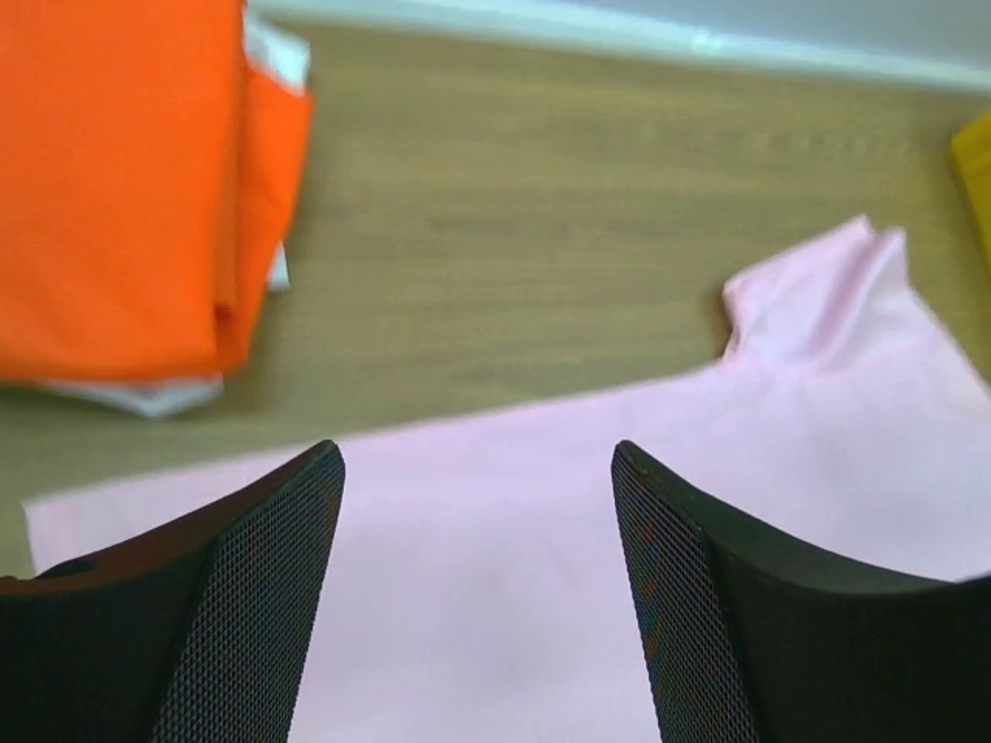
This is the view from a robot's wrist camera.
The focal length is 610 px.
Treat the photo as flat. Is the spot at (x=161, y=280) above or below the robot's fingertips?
above
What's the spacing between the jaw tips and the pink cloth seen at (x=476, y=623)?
174 millimetres
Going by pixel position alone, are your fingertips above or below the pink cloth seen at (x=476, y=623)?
above
